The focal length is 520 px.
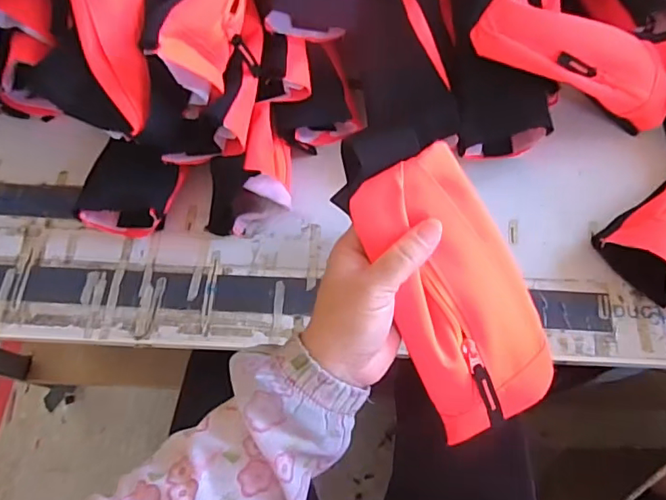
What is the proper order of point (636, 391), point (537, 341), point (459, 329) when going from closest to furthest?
point (459, 329)
point (537, 341)
point (636, 391)

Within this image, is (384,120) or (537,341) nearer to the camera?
(537,341)

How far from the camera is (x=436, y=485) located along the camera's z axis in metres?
0.55

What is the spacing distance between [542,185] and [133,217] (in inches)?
17.19

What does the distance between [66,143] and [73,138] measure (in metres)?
0.01

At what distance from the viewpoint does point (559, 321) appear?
0.49 m

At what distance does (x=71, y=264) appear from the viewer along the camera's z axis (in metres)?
0.56

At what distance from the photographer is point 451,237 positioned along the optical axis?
329mm

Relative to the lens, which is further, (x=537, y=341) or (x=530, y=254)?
(x=530, y=254)

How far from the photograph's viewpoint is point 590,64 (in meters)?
0.49

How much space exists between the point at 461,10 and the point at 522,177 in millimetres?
185

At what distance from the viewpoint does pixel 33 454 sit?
1.20 meters

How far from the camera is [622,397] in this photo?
3.637 ft

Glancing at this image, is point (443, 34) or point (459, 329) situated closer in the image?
point (459, 329)

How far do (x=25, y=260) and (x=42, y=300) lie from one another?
0.05 metres

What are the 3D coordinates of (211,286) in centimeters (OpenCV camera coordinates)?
(-12.4, 3.7, 53.7)

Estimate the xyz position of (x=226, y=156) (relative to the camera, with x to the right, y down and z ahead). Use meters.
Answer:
(-0.105, -0.093, 0.522)

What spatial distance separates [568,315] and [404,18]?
34.9 centimetres

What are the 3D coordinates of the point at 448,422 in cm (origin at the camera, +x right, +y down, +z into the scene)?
(8.8, 13.0, 38.8)

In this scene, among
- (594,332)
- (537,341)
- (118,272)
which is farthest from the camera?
(118,272)

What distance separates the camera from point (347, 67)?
0.56 metres

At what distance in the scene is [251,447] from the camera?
12.35 inches
